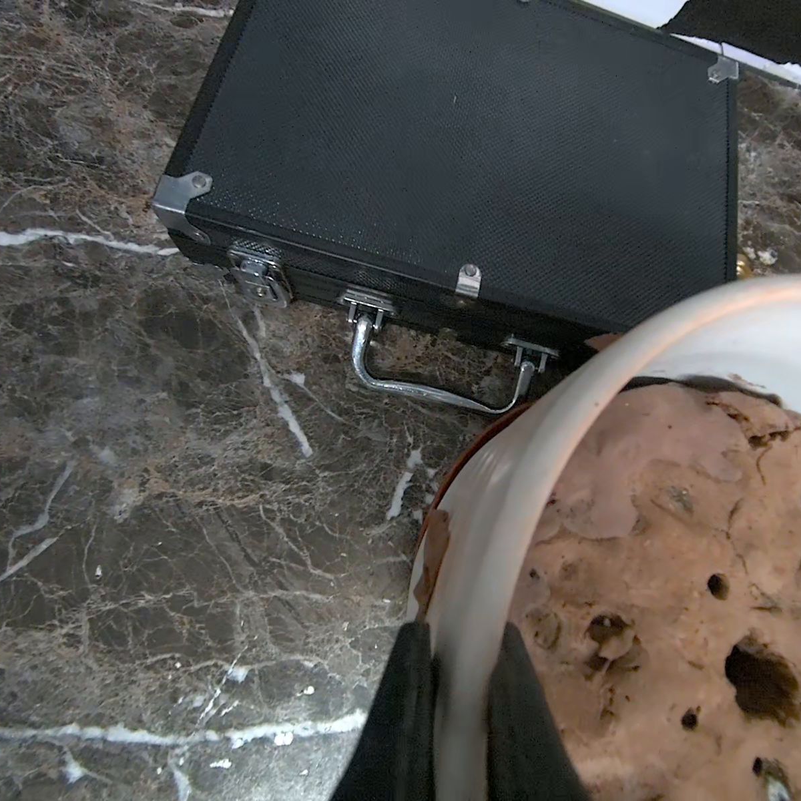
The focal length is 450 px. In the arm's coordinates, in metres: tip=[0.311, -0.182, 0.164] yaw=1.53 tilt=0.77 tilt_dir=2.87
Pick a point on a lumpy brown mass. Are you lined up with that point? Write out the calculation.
Lumpy brown mass: at (731, 615)
Spot straight below the gripper: (460, 642)
Gap right in the image ≈ 0.077 m
Gap up in the image ≈ 0.001 m
Image right, in the arm's axes = (cos(yaw), sin(yaw)) = (cos(1.53), sin(1.53)) = (0.041, 0.999)
Image up, in the arm's axes = (-sin(yaw), cos(yaw)) = (-0.999, 0.041)
Move = gap right · image right + gap up · image up = 0.077 · (0.041, 0.999) + 0.001 · (-0.999, 0.041) = (0.002, 0.077) m
Goal = tip + move = (0.311, -0.182) + (0.002, 0.077) = (0.313, -0.105) m
Length of the move = √(0.002² + 0.077²) = 0.077 m
Lined up (within 0.02 m)? 0.077 ≥ 0.02, so no
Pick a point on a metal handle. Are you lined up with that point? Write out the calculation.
Metal handle: at (415, 390)
Spot straight below the gripper: (460, 642)
Gap right in the image ≈ 0.006 m (as if seen from straight overhead; perspective puts the point's pixel left of the landing spot)
Gap up in the image ≈ 0.092 m
Image right, in the arm's axes = (cos(yaw), sin(yaw)) = (cos(1.53), sin(1.53)) = (0.041, 0.999)
Image up, in the arm's axes = (-sin(yaw), cos(yaw)) = (-0.999, 0.041)
Move = gap right · image right + gap up · image up = 0.006 · (0.041, 0.999) + 0.092 · (-0.999, 0.041) = (-0.092, 0.010) m
Goal = tip + move = (0.311, -0.182) + (-0.092, 0.010) = (0.219, -0.172) m
Length of the move = √((-0.092)² + 0.010²) = 0.093 m
Lined up (within 0.02 m)? 0.093 ≥ 0.02, so no
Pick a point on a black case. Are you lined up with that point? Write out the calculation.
Black case: at (402, 140)
Spot straight below the gripper: (460, 642)
Gap right in the image ≈ -0.009 m
Gap up in the image ≈ 0.202 m
Image right, in the arm's axes = (cos(yaw), sin(yaw)) = (cos(1.53), sin(1.53)) = (0.041, 0.999)
Image up, in the arm's axes = (-sin(yaw), cos(yaw)) = (-0.999, 0.041)
Move = gap right · image right + gap up · image up = -0.009 · (0.041, 0.999) + 0.202 · (-0.999, 0.041) = (-0.202, -0.001) m
Goal = tip + move = (0.311, -0.182) + (-0.202, -0.001) = (0.109, -0.183) m
Length of the move = √((-0.202)² + (-0.001)²) = 0.202 m
Lined up (within 0.02 m)? 0.202 ≥ 0.02, so no
